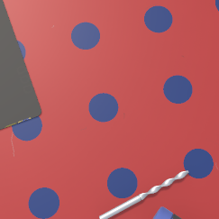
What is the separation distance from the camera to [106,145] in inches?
12.45

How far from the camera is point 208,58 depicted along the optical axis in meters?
0.326

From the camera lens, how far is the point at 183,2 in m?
0.334

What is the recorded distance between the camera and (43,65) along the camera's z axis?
12.88 inches
